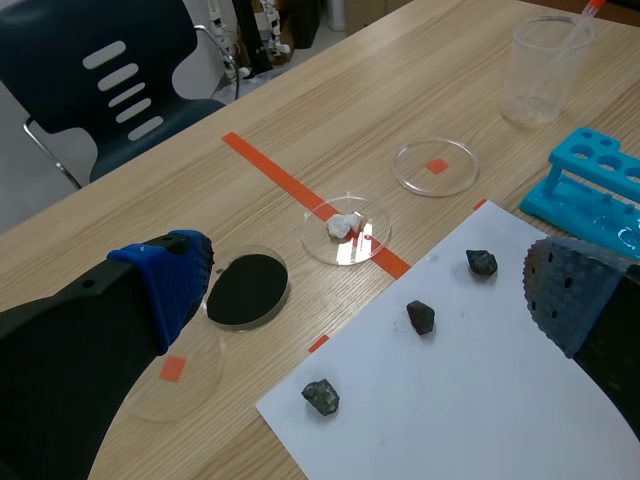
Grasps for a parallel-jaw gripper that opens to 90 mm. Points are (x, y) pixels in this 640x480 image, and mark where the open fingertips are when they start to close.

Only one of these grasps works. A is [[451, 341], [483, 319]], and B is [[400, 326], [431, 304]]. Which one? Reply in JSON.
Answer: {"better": "B", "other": "misses"}

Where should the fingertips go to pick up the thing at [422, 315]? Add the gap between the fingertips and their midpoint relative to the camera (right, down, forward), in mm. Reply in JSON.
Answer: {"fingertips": [[400, 332], [439, 306]], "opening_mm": 40, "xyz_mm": [80, 60, 326]}

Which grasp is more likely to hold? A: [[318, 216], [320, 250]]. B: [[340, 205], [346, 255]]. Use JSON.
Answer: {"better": "B", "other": "misses"}

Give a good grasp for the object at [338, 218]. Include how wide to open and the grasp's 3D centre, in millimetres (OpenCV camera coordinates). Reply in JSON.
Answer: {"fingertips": [[342, 212], [347, 246]], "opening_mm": 45, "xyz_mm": [22, -18, 397]}

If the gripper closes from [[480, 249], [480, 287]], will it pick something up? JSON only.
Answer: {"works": true}

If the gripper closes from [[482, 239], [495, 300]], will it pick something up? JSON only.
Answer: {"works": true}

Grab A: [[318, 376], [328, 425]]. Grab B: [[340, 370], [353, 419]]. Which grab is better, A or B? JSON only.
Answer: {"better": "A", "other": "slips"}

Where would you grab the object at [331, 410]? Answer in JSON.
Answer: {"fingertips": [[296, 415], [349, 386]]}

